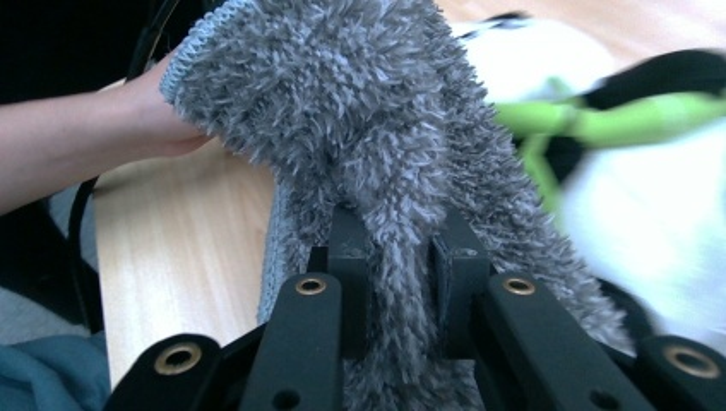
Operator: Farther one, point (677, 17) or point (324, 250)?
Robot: Point (677, 17).
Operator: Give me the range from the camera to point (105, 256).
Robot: 0.296m.
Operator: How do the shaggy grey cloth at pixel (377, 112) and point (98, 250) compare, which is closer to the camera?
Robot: The shaggy grey cloth at pixel (377, 112).
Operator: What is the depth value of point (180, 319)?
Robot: 0.259m.
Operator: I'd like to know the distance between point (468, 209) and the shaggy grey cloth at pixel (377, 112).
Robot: 0.043m.
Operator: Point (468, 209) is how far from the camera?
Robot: 0.112m.
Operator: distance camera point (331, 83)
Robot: 0.090m.
